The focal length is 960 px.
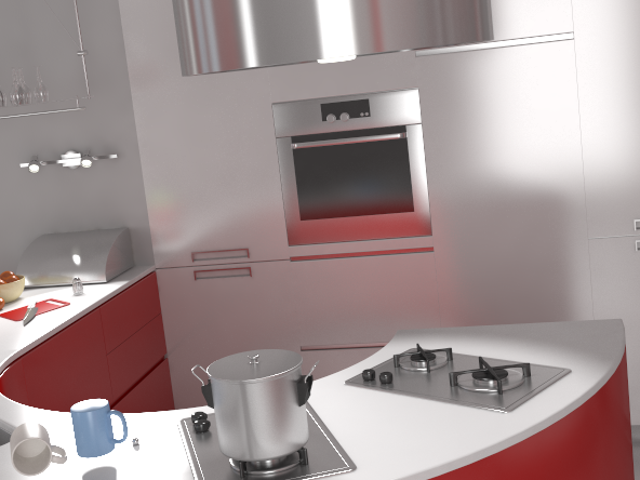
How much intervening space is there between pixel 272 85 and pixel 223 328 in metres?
1.06

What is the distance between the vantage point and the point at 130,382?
149 inches

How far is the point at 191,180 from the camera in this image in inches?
159

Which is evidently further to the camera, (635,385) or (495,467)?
(635,385)

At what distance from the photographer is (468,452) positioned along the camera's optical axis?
73.1 inches

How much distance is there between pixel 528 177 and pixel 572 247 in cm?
32

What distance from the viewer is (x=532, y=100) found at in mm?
3707

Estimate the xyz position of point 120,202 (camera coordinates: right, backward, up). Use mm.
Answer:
(-859, -4103, 161)

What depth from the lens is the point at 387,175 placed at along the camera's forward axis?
152 inches

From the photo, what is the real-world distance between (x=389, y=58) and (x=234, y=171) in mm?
793

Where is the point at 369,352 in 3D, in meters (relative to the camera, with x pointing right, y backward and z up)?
(0.21, -4.03, -0.47)

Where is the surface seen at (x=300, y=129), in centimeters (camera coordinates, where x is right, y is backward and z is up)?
(-8, -390, 45)

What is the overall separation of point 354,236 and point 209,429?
75.9 inches

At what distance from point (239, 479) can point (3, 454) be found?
607mm

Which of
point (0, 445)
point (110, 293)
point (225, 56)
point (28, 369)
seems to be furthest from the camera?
point (110, 293)

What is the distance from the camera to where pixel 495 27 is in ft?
12.1

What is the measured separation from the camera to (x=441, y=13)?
5.63ft

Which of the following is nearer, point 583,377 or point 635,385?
point 583,377

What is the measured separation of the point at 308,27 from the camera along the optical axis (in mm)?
1663

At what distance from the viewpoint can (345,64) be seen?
150 inches

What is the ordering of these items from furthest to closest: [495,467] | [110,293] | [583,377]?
[110,293] → [583,377] → [495,467]

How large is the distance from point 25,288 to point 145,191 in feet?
2.09

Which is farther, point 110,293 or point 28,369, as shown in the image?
point 110,293
